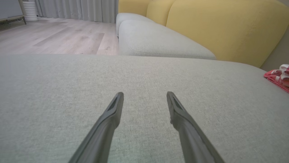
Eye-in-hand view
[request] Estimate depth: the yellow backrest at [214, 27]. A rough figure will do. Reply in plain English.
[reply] The z-distance from the camera to the yellow backrest at [214, 27] is 734 mm.
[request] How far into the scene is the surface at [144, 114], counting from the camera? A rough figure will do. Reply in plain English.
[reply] The surface at [144, 114] lies at roughly 161 mm from the camera.
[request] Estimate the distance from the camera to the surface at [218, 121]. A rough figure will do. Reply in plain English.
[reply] The distance from the camera to the surface at [218, 121] comes out to 169 mm.
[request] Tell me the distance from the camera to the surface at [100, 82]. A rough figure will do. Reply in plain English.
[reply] The picture puts the surface at [100, 82] at a depth of 208 mm.
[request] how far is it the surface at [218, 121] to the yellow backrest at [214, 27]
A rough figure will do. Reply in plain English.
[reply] The distance from the surface at [218, 121] to the yellow backrest at [214, 27] is 814 mm.
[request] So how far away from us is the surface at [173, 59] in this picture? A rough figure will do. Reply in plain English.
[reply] The surface at [173, 59] appears at a camera distance of 373 mm.
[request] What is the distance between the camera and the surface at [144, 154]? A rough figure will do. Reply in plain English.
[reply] From the lens, the surface at [144, 154] is about 121 mm away.
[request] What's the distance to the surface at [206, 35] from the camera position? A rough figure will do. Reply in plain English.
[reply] Looking through the camera, the surface at [206, 35] is about 807 mm away.
